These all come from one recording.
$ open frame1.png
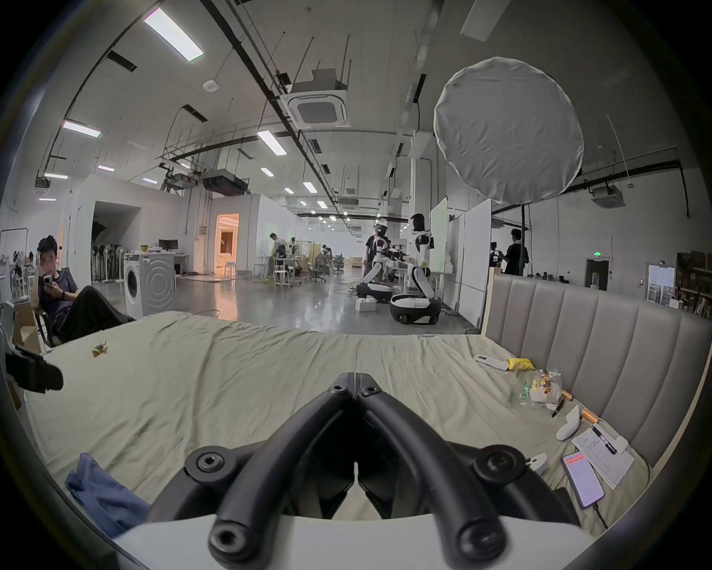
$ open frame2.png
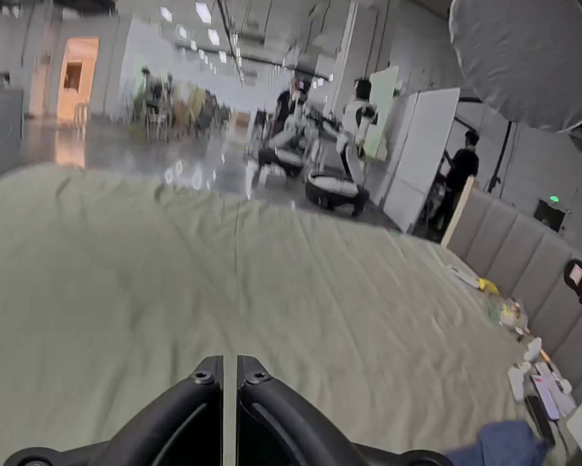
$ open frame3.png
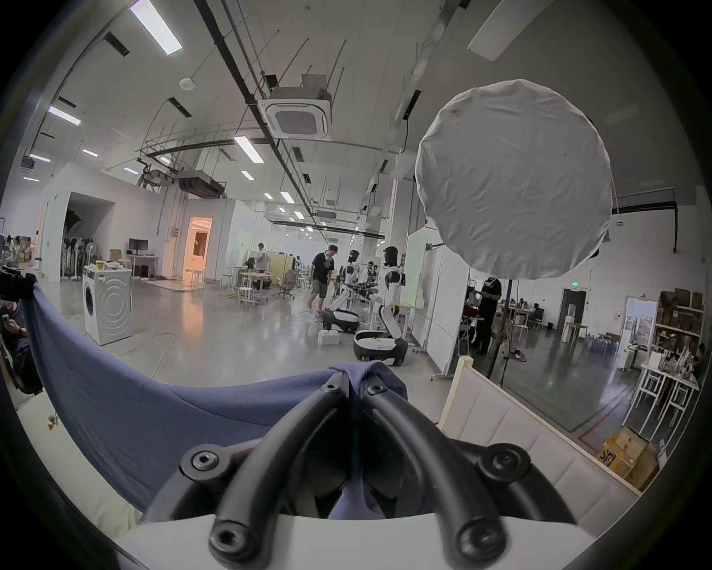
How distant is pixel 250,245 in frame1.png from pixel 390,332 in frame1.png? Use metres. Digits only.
6.14
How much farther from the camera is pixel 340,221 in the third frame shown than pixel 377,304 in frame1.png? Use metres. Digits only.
3.13
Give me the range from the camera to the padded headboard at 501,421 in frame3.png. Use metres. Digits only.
0.50
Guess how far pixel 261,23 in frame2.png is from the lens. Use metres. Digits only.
6.07
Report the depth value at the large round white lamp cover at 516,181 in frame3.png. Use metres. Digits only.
0.55
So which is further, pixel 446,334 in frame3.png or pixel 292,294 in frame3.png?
pixel 292,294 in frame3.png
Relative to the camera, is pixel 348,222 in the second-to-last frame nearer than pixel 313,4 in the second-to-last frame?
yep
